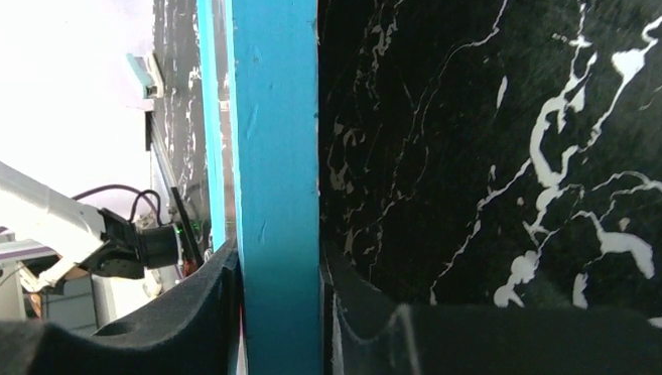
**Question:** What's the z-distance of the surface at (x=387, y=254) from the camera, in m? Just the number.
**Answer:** 0.221

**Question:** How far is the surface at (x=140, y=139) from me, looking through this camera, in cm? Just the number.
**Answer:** 85.2

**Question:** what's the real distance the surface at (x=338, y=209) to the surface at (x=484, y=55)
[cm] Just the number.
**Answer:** 12.7

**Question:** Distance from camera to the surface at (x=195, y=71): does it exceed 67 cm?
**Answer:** No.

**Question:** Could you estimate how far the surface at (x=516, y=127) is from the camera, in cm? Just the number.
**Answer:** 15.0

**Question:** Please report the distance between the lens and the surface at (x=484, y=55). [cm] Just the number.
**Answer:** 15.8

